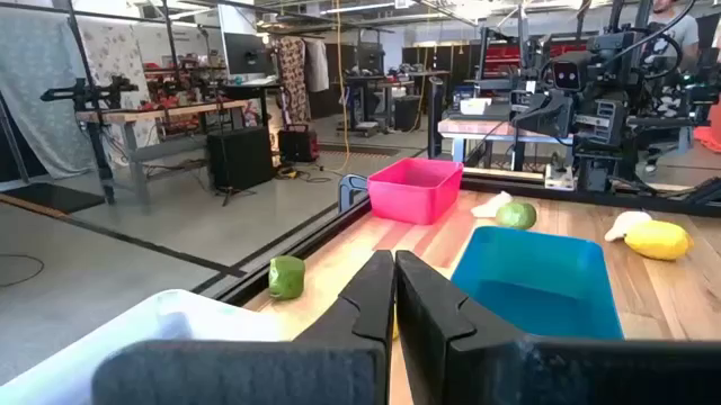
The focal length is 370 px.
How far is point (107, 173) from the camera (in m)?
3.547
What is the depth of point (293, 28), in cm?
517.4
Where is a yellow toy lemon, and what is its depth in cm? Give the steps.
Location: (657, 237)
Opposite edges: (655, 257), (661, 222)
Apparent size = sqrt((661 - 655)^2 + (257 - 222)^2) = 36 px
Actual size ≈ 4.7 cm
Distance from the camera = focal length * actual size / apparent size = 370 * 4.7 / 36 = 48.3 cm
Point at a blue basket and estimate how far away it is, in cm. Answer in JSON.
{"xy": [532, 275], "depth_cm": 41.5}
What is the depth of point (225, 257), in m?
2.404
